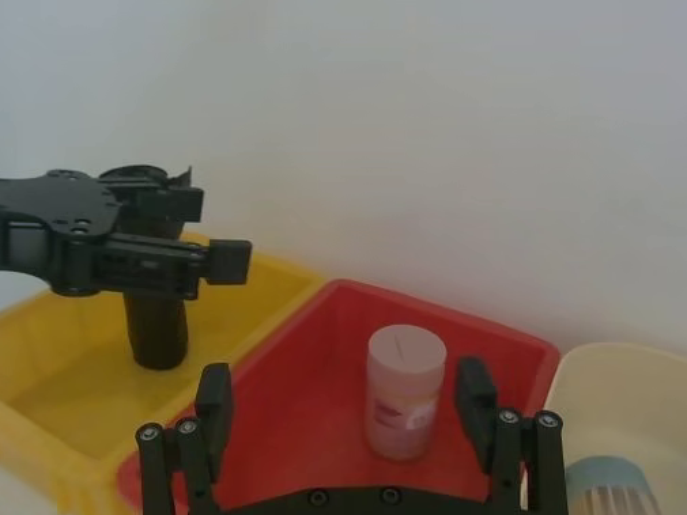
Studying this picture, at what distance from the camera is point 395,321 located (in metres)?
0.403

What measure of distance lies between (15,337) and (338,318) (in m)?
0.238

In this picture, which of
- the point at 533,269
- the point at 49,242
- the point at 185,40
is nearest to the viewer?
the point at 49,242

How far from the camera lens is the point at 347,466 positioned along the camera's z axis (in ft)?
1.146

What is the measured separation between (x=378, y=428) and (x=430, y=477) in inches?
1.79

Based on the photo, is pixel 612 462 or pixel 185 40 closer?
pixel 612 462

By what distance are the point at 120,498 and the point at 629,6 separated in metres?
0.375

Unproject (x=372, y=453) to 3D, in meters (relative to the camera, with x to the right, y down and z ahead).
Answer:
(0.019, 0.131, 0.358)

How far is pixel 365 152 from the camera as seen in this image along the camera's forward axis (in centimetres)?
41.5

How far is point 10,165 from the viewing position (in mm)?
616

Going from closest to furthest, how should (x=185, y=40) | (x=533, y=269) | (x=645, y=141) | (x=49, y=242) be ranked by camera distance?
(x=49, y=242) < (x=645, y=141) < (x=533, y=269) < (x=185, y=40)

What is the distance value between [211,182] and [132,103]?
109 millimetres

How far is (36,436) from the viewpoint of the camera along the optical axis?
0.273 meters

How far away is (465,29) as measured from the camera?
344 mm

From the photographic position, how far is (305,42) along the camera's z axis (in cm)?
39.8

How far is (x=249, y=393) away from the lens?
0.334 meters

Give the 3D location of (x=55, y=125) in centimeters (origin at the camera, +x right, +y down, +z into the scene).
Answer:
(-30.7, -14.1, 55.2)

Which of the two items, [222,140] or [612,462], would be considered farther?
[222,140]

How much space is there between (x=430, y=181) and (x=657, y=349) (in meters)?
0.184

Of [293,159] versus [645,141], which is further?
[293,159]

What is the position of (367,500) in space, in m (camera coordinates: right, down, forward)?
(0.005, 0.050, 0.111)

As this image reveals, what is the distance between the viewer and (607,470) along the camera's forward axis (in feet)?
1.048

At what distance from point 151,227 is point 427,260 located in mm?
212
